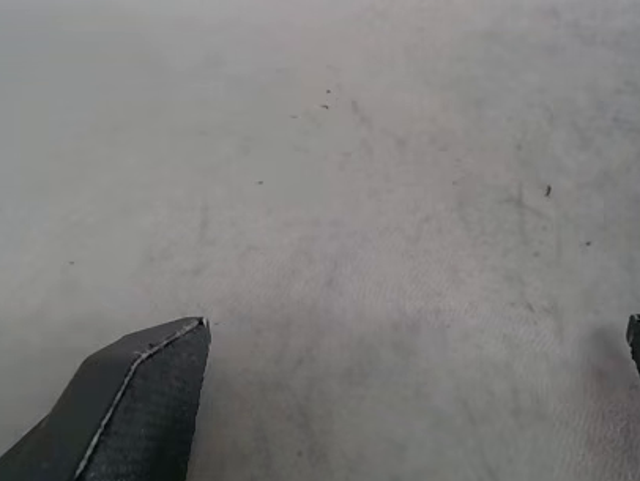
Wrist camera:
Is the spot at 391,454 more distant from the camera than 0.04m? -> Yep.
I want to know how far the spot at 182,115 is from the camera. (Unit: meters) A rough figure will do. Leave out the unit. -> 0.13
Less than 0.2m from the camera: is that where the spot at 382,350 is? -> Yep.
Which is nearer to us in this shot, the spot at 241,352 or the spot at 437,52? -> spot at 241,352
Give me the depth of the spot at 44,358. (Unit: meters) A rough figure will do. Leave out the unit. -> 0.10
